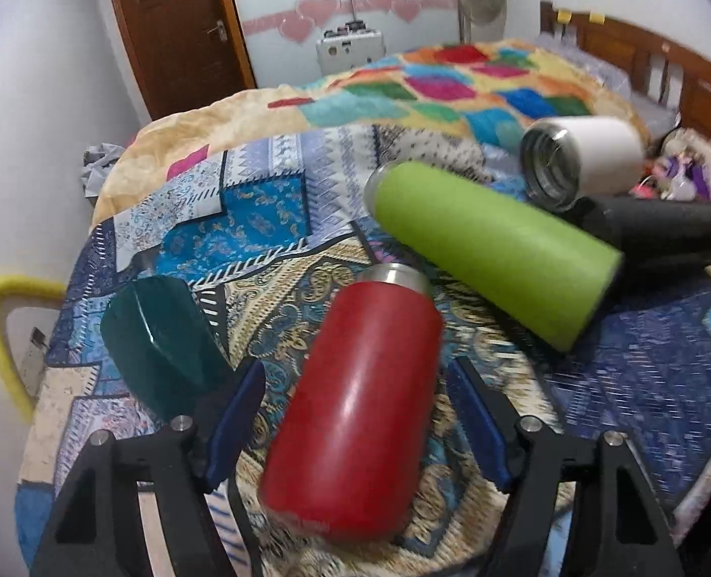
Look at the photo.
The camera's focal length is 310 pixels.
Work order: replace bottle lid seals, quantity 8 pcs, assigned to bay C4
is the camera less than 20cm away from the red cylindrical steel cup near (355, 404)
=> Yep.
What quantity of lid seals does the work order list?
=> 8 pcs
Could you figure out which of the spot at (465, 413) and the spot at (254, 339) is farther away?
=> The spot at (254, 339).
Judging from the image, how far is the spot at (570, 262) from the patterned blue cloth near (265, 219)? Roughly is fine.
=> 36cm.
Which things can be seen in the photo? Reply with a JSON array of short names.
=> ["red bottle", "light green bottle", "dark green container", "white cylinder", "black object", "patchwork bedspread", "multicoloured blanket", "wooden headboard", "brown door", "yellow tube", "gripper fingers"]
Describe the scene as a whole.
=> Several bottles and cylindrical containers lie on a patchwork bedspread, with two gripper fingers reaching in on either side of one of them. Behind them is a brightly coloured blanket and a wooden headboard. A brown door and pale walls are in the background.
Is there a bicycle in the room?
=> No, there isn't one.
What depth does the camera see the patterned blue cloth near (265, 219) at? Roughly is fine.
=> 39cm.
